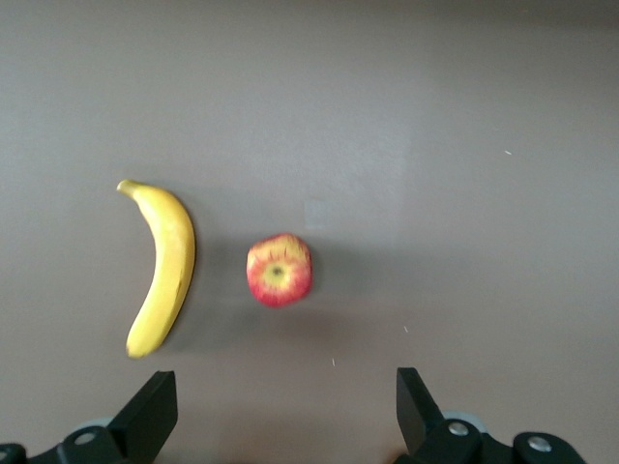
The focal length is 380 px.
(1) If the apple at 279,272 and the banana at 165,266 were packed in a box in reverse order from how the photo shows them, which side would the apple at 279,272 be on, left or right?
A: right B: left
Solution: B
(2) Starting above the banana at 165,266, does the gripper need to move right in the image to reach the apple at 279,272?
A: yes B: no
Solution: A
